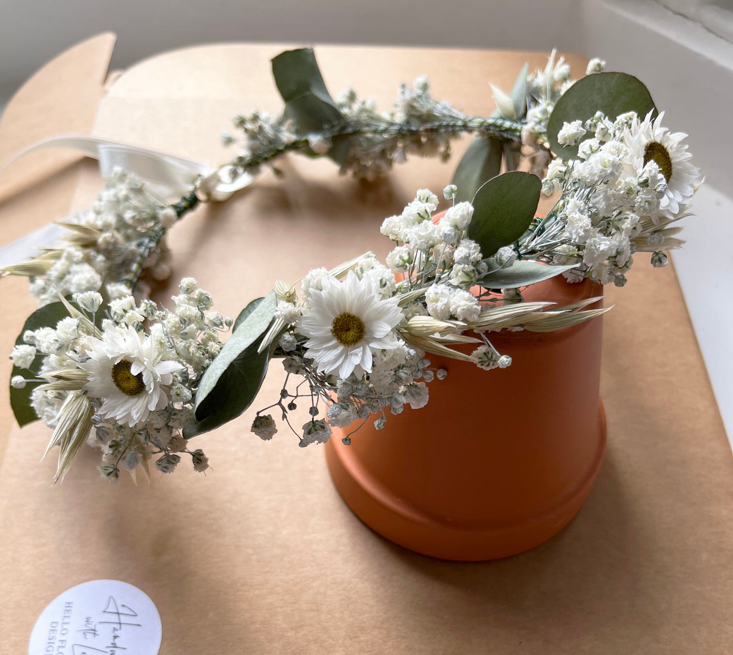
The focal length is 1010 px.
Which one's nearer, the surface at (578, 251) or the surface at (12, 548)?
From the camera's viewpoint, the closer of the surface at (578, 251) and the surface at (12, 548) is the surface at (578, 251).

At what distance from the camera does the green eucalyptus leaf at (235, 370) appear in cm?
The distance from the camera to the green eucalyptus leaf at (235, 370) is 28.9 centimeters.

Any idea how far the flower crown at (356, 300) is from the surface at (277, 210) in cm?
The distance from the flower crown at (356, 300) to the surface at (277, 210) is 20.3 centimeters.

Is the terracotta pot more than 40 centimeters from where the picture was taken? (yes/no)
No.

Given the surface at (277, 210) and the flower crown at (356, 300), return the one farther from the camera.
Out of the surface at (277, 210) and the flower crown at (356, 300), the one further from the camera is the surface at (277, 210).

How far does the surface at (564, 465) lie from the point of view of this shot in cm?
By my estimate, the surface at (564, 465) is 34.1 centimeters from the camera.

